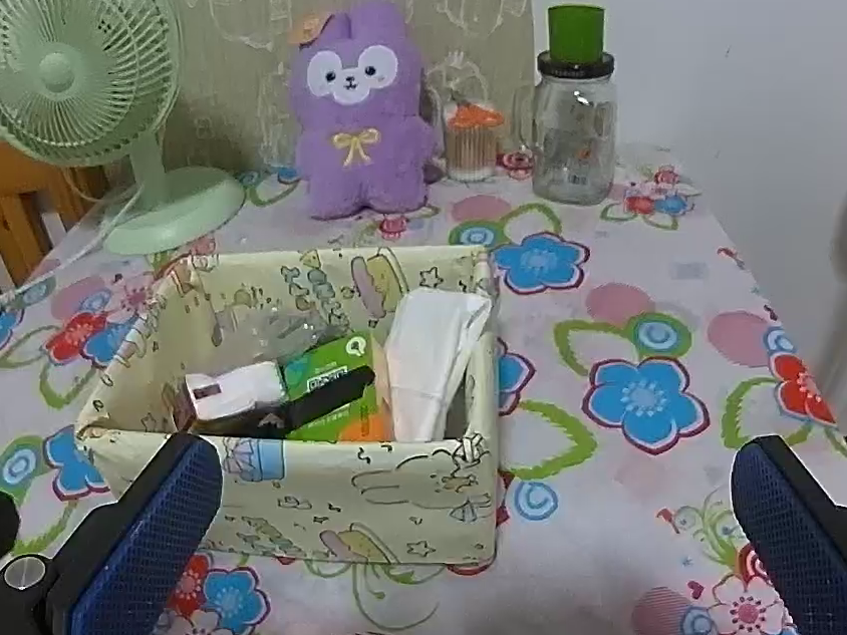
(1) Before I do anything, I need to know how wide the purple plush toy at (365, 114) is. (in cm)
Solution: 12.6 centimeters
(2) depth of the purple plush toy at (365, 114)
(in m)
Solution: 0.570 meters
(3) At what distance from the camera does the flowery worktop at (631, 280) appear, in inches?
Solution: 19.2 inches
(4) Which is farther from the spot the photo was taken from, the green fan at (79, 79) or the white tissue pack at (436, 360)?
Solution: the green fan
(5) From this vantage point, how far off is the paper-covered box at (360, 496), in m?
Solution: 0.247 meters
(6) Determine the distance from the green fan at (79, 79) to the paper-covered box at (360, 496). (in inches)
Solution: 16.5 inches
